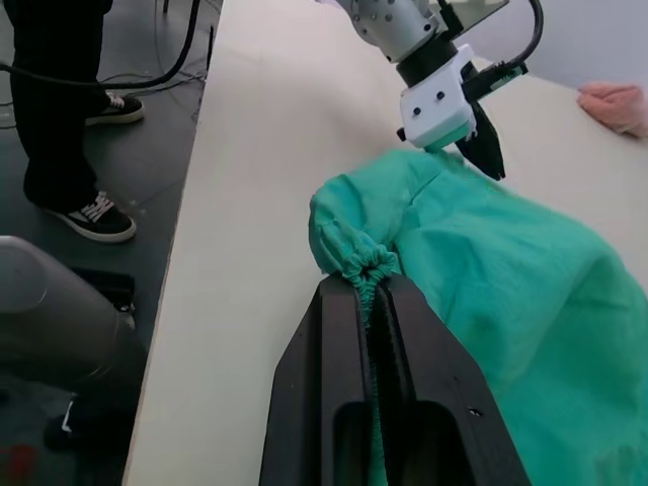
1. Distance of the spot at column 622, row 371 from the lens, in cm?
15.6 cm
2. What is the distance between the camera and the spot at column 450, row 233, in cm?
12.6 cm
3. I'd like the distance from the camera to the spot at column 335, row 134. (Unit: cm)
36.8 cm
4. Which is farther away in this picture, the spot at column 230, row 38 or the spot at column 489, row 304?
the spot at column 230, row 38
